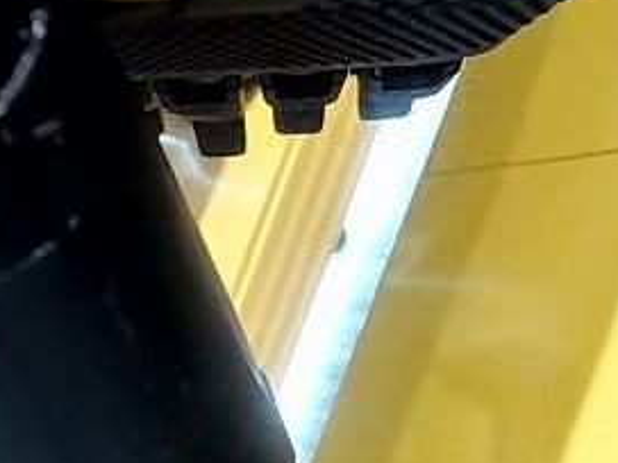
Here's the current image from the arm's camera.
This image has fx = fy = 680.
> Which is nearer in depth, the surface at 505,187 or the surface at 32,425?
the surface at 32,425
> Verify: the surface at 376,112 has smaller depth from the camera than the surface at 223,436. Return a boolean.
false
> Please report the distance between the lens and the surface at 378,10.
67 millimeters
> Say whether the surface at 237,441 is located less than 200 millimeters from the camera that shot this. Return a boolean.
true
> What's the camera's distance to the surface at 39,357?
65 millimeters
